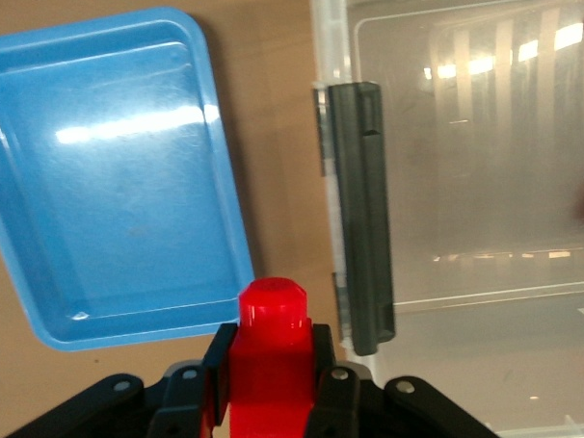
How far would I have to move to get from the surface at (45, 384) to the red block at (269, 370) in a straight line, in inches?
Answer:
19.3
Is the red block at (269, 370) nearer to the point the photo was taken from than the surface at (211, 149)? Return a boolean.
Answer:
True
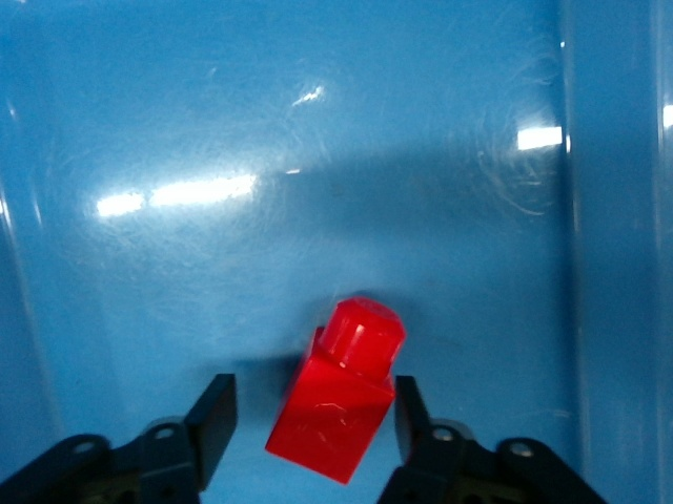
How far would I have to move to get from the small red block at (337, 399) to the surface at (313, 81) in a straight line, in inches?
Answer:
4.4
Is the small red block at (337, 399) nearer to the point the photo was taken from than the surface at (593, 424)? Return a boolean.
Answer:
True
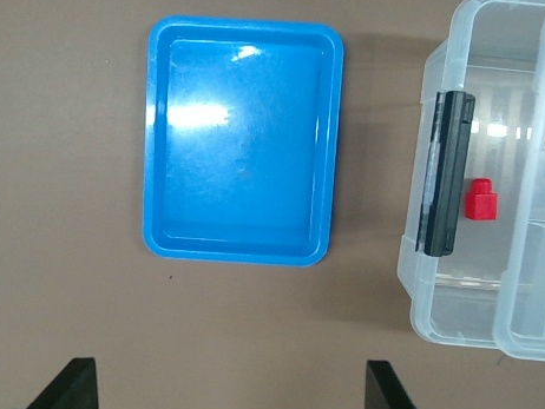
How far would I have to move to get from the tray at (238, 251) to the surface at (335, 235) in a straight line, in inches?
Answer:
5.7
